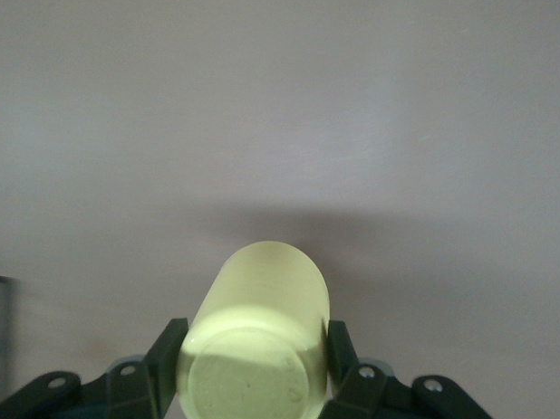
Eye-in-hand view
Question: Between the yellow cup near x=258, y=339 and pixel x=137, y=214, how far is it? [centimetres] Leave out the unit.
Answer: 26.1

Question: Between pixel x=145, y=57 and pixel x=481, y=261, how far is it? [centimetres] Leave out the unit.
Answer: 35.8

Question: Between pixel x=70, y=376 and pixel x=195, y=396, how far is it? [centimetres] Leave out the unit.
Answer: 4.1

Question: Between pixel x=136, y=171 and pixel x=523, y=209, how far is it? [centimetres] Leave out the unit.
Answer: 35.1

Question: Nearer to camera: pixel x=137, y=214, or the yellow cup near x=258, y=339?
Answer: yellow cup near x=258, y=339

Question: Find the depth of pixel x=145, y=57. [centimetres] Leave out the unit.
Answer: 33.0

